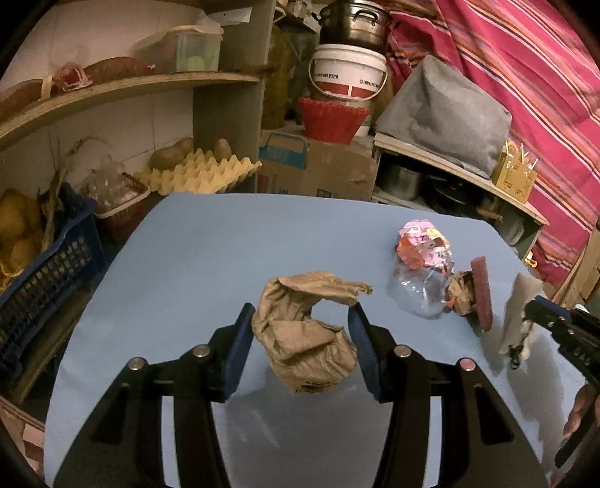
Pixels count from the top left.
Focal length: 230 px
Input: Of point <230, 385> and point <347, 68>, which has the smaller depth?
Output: Looks like point <230, 385>.
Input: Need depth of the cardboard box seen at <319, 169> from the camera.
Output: It's about 651 mm away.
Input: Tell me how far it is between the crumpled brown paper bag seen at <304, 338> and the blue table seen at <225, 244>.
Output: Around 214 mm.
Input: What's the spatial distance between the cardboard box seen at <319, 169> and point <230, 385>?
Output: Looks like 650 mm.
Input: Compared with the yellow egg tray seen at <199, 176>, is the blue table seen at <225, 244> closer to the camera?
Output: Yes
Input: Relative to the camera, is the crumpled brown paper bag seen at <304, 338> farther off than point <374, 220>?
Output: No
